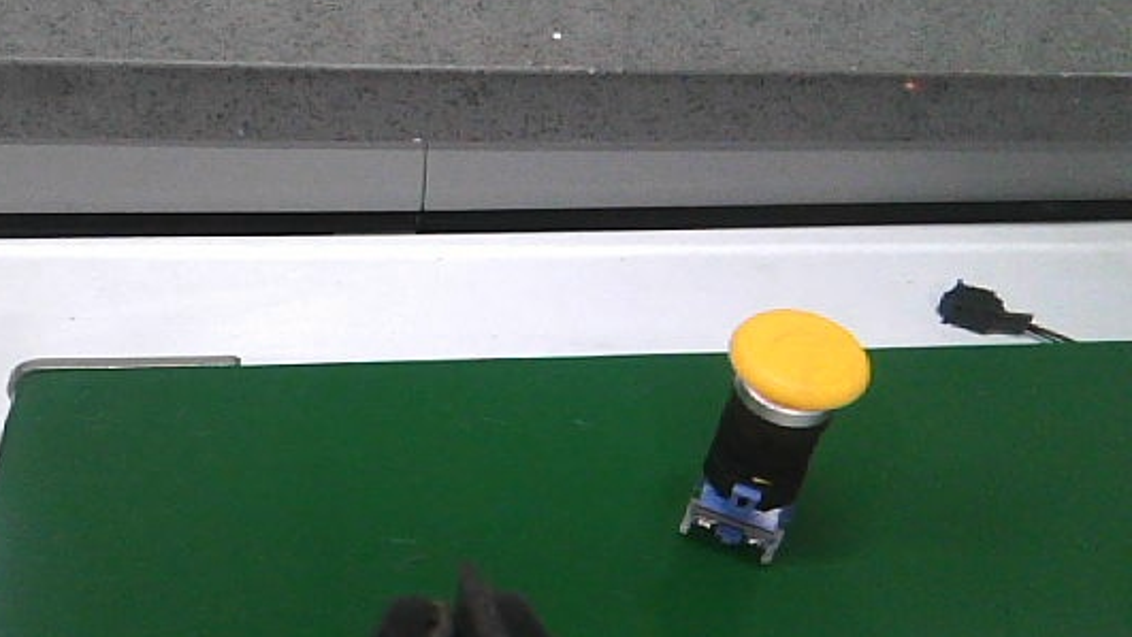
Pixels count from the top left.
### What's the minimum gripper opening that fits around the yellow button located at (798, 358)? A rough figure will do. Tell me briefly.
In reality, the yellow button located at (798, 358) is 0.04 meters wide.

